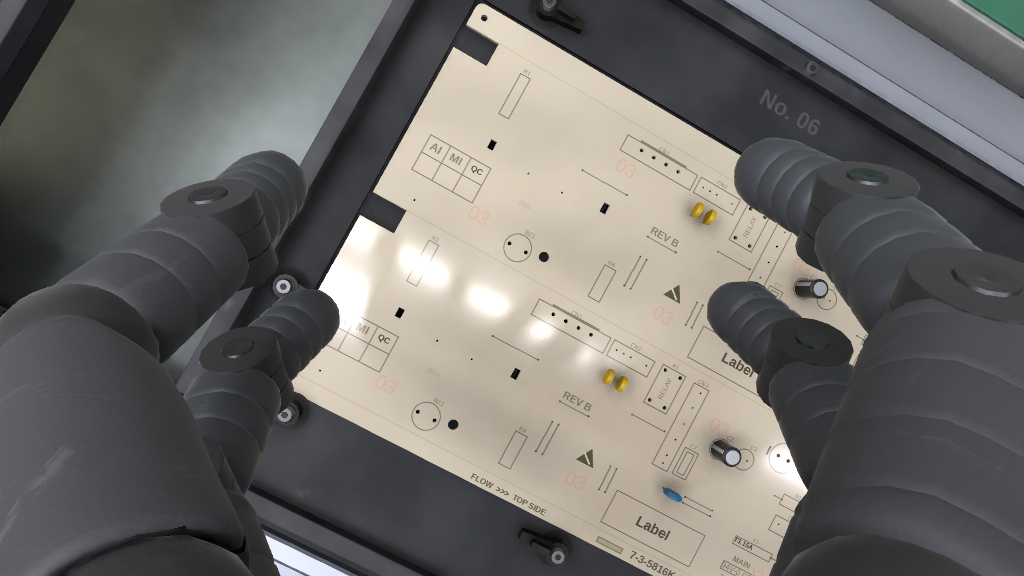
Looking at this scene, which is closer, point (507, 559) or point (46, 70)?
point (507, 559)

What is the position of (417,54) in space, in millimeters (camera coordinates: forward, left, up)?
(225, 38, 93)

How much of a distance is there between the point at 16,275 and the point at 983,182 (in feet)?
1.482

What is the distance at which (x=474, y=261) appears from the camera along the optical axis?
0.228 meters

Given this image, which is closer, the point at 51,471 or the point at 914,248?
the point at 51,471

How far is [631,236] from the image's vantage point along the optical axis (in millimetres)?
233

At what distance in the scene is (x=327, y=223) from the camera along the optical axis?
0.729ft

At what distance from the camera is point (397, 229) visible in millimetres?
225

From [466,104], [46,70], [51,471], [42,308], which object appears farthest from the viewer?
[46,70]

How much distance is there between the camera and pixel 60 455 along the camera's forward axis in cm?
5.1

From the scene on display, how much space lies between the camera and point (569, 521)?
0.232 m

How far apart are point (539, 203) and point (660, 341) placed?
7.6 cm

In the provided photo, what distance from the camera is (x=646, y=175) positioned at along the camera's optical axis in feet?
0.767

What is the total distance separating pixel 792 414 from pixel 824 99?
0.609 feet

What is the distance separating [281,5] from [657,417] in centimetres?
27.4

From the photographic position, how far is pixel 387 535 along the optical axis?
0.225 meters

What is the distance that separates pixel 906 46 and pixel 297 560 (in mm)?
337

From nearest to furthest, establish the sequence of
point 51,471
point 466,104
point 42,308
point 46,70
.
point 51,471
point 42,308
point 466,104
point 46,70

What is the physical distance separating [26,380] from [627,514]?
21.7 cm

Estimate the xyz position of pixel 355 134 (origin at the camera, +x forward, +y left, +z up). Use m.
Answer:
(0.223, 0.062, 0.061)

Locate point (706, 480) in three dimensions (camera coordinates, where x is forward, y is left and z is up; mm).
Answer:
(237, -82, -81)

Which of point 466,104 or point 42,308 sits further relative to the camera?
point 466,104

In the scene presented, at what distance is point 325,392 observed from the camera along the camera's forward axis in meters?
0.223
